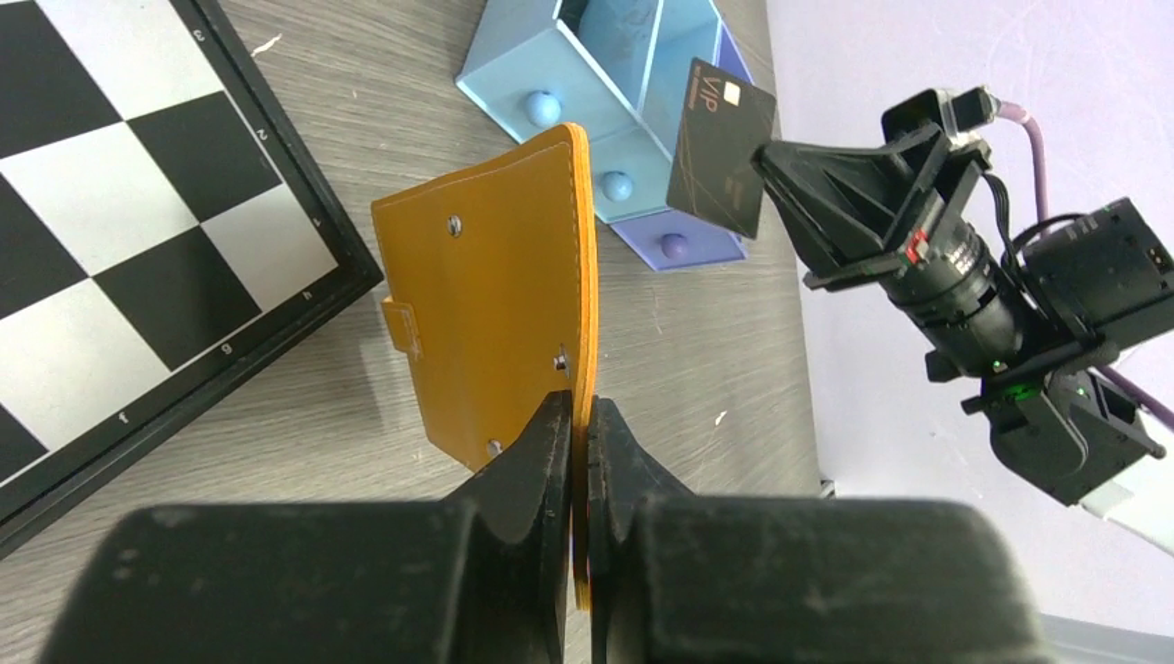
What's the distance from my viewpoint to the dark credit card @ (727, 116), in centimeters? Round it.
Estimated at 30 cm.
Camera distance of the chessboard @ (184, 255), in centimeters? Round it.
I'd say 19 cm.
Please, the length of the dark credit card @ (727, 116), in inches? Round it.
3 in or so.
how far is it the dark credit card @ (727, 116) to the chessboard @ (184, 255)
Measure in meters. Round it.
Straight line: 0.24 m.
